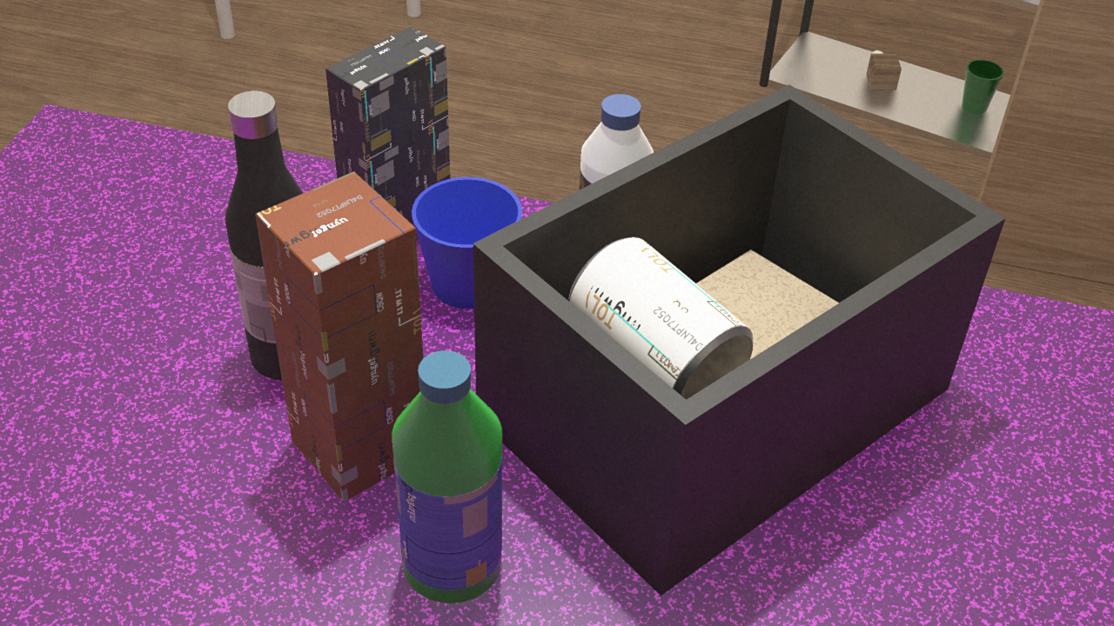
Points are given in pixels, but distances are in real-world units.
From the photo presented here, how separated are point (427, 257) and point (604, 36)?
179.7 centimetres

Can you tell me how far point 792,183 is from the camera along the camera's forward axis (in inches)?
41.27

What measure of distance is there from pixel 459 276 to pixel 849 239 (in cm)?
30.0

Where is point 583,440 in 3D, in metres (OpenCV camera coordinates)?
(0.017, 0.083, 0.878)

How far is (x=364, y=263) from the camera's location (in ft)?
2.66

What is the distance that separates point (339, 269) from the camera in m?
0.80

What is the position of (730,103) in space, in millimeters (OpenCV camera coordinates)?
(334, -405, 2601)

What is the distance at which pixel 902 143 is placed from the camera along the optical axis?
2.52 m

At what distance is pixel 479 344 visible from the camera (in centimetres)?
93.8

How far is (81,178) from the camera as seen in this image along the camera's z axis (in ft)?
3.89

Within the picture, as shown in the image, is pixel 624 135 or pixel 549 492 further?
pixel 624 135

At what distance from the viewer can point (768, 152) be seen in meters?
1.03

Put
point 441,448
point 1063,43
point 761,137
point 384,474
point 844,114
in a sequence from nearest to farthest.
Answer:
point 441,448, point 384,474, point 761,137, point 1063,43, point 844,114

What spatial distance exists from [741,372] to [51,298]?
1.908 feet

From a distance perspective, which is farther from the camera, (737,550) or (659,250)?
(659,250)

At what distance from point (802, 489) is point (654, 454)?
182mm

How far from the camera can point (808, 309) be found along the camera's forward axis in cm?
101.0
